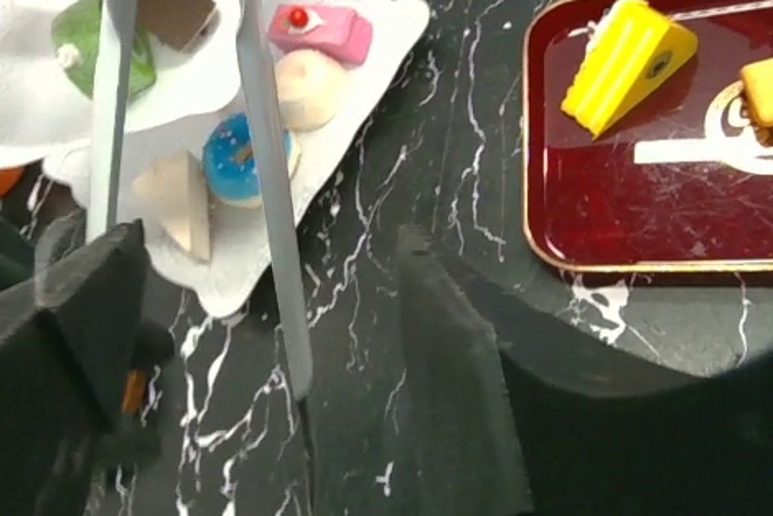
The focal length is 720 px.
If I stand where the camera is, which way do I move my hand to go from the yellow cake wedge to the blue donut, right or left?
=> left
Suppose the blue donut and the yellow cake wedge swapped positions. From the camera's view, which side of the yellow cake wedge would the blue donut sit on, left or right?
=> right
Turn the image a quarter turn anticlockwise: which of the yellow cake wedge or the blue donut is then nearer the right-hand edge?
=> the blue donut
